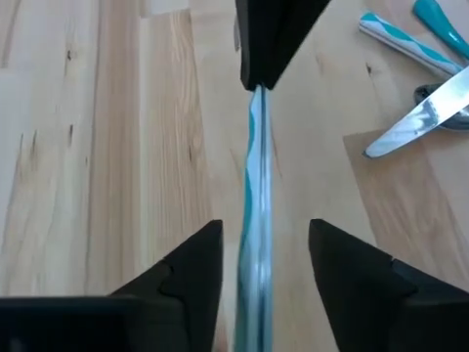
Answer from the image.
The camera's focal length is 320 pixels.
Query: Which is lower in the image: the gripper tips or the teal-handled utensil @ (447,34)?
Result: The gripper tips.
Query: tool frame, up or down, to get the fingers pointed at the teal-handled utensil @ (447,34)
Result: Up.
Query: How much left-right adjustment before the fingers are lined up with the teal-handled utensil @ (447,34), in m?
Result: Right by 0.139 meters.
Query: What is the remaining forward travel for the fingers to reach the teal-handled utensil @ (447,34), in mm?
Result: 149 millimeters.
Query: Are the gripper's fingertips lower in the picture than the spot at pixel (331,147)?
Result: Yes.
